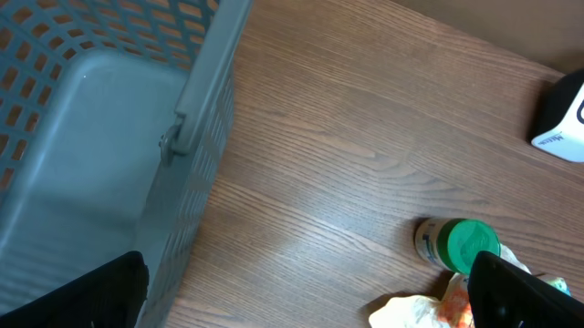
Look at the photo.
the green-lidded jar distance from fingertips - 0.313 m
